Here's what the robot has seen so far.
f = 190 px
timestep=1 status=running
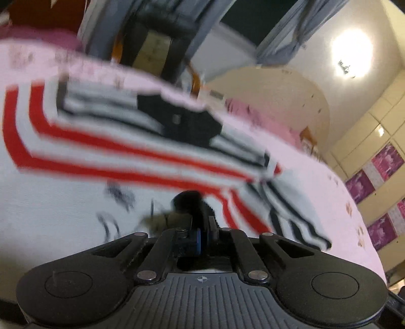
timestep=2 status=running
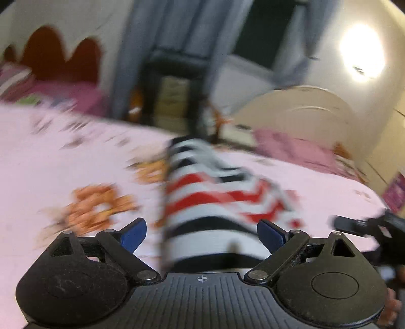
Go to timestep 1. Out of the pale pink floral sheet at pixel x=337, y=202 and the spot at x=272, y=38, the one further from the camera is the spot at x=272, y=38.
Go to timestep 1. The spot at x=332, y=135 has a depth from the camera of 7.5 feet.
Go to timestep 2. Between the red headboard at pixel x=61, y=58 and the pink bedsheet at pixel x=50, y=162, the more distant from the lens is the red headboard.
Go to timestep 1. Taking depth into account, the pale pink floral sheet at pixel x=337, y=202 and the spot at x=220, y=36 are 4.8 feet apart.
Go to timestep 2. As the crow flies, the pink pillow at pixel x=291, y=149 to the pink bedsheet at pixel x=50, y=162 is 5.5 feet.
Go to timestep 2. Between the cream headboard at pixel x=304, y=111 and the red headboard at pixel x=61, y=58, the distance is 7.3 feet.
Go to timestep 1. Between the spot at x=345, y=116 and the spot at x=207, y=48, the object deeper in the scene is the spot at x=345, y=116.
